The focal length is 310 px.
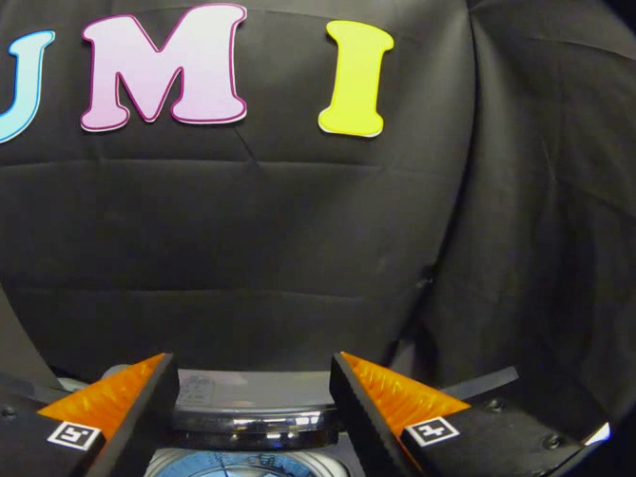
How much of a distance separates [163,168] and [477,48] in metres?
0.870

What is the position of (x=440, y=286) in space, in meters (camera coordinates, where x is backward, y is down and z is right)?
(-0.817, 0.151, 0.347)

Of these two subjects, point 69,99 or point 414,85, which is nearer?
point 69,99

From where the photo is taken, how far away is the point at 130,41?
41.6cm

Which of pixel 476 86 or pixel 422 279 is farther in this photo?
pixel 422 279

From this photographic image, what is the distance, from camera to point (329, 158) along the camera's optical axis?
634mm

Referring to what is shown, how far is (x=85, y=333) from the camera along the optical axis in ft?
2.052

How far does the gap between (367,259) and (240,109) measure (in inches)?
19.11

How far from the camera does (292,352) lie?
32.16 inches

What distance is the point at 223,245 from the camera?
2.114 ft

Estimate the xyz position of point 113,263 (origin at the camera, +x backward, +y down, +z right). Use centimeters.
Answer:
(-58.6, 6.8, -45.1)

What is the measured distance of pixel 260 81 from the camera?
1.746ft

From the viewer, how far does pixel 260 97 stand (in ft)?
1.789

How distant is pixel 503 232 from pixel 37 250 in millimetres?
1107

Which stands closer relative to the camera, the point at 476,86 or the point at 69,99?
the point at 69,99

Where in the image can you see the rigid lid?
(242, 390)

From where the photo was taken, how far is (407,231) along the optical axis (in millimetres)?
759

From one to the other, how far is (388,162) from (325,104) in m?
0.202
